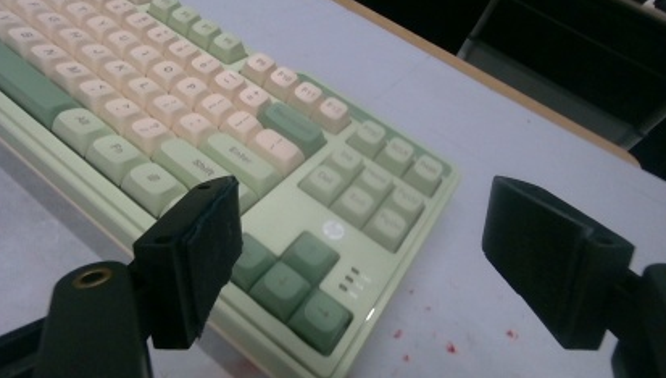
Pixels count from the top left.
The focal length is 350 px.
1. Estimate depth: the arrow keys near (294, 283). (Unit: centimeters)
13.6 centimeters
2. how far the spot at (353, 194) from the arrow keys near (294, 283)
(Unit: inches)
2.2 inches
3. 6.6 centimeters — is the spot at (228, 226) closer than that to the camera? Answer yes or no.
no
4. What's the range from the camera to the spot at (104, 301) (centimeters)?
5.7 centimeters
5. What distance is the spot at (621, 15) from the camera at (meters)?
1.263 meters
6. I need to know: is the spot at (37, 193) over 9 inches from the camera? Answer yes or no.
no
